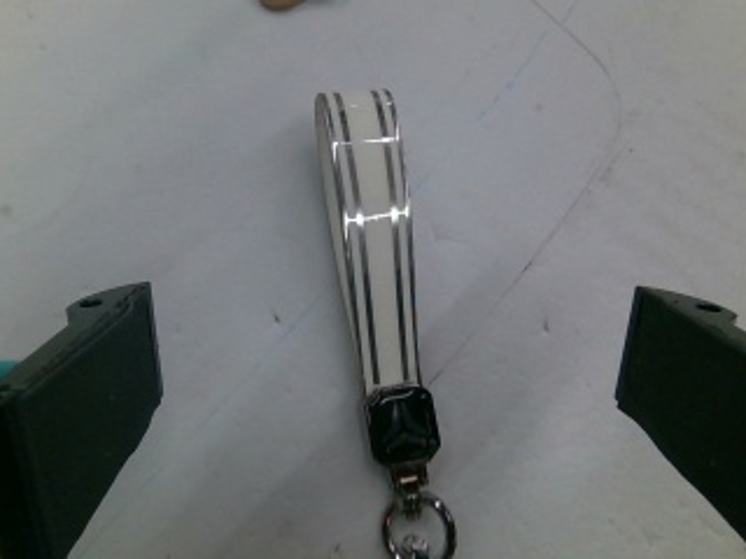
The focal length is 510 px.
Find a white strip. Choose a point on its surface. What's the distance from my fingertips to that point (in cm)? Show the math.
Where the fingertips would meet: pixel (384, 308), depth: about 11.2 cm
White strip: pixel (367, 194), depth: about 11.7 cm
Ahead = object depth - fingertip depth = 11.7 - 11.2 = 0.5 cm
Right of the fingertips: about -0.3 cm
Down from the fingertips: about -2.6 cm
Total distance = sqrt(ahead^2 + right^2 + down^2) = sqrt(0.5^2 + (-0.3)^2 + (-2.6)^2) = 2.7 cm
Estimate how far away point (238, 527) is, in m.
0.11
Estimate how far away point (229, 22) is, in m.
0.14
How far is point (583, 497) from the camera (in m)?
0.12
